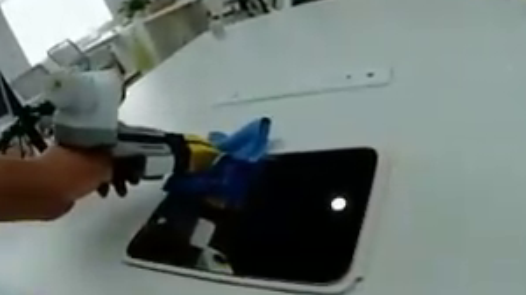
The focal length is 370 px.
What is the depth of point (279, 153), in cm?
38.9
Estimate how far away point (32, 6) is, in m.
4.436
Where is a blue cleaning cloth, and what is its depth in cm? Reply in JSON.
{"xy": [225, 181], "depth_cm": 37.3}
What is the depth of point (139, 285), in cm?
31.2
